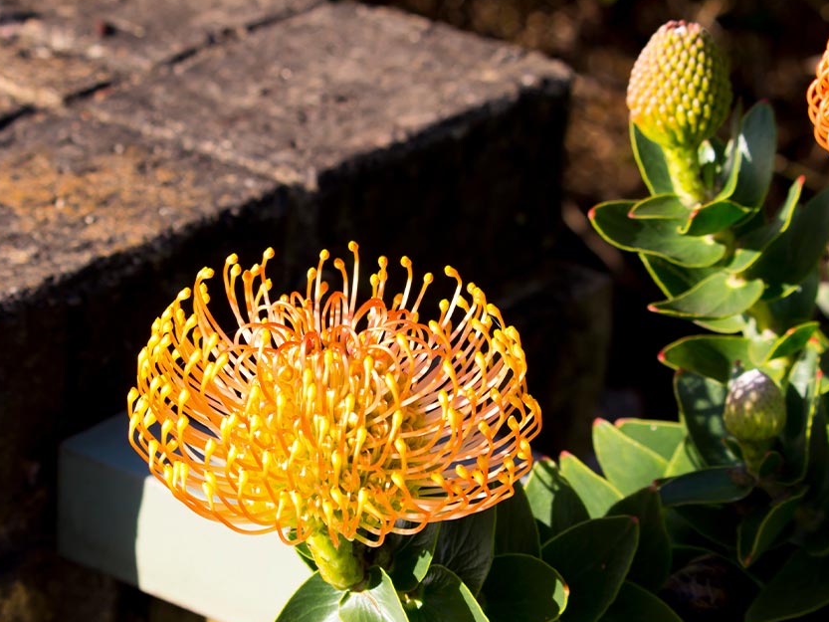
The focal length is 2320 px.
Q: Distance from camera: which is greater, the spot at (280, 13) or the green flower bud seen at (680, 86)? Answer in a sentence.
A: In terms of distance to the camera, between the spot at (280, 13) and the green flower bud seen at (680, 86) the larger belongs to the spot at (280, 13).
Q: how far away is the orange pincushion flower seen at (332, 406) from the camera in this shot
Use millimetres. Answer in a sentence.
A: Looking through the camera, the orange pincushion flower seen at (332, 406) is about 531 mm away.
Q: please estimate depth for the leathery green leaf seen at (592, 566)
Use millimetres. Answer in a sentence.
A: From the viewpoint of this photo, the leathery green leaf seen at (592, 566) is 609 mm away.
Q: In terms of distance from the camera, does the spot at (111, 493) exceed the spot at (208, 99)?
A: nope
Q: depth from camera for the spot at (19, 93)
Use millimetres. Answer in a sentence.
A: The distance from the camera to the spot at (19, 93) is 827 mm.
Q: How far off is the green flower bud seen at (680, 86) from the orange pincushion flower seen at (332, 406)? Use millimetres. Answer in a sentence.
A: A straight line from the orange pincushion flower seen at (332, 406) to the green flower bud seen at (680, 86) would be 140 mm long.
